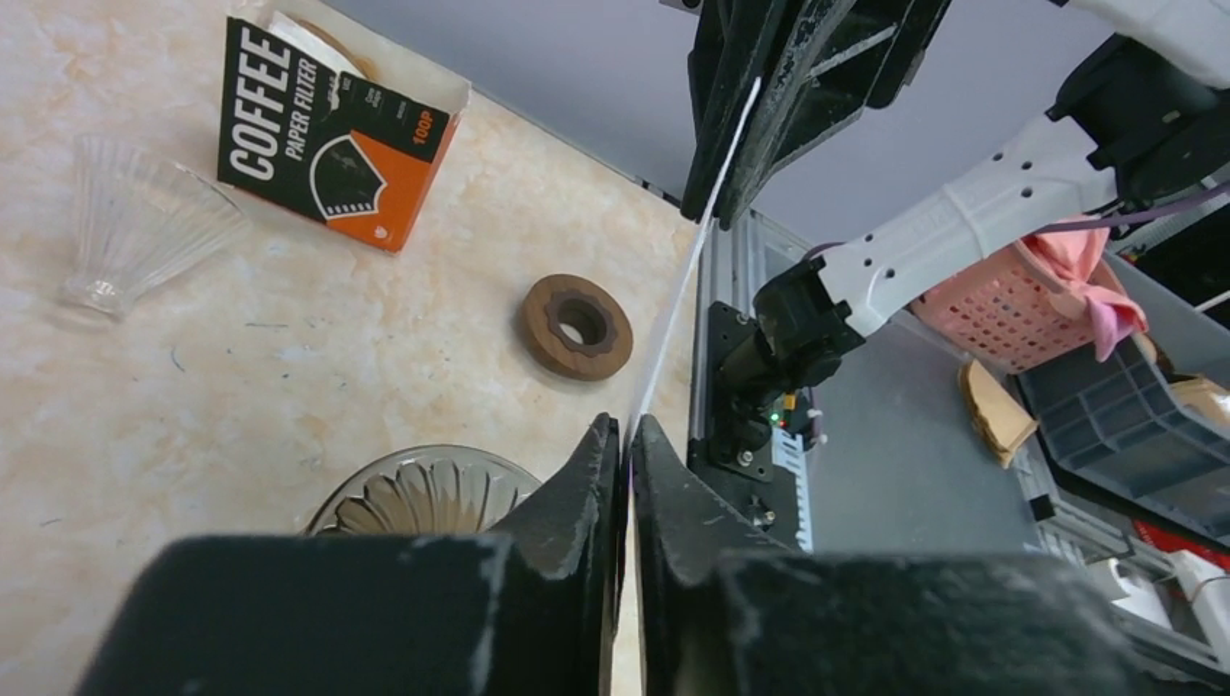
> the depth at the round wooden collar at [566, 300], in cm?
~52.4 cm.
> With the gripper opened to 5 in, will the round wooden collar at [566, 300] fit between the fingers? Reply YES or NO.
YES.
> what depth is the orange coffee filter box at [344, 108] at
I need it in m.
~0.398 m.
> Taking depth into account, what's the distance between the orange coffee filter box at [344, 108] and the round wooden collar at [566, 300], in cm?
~21.4 cm.
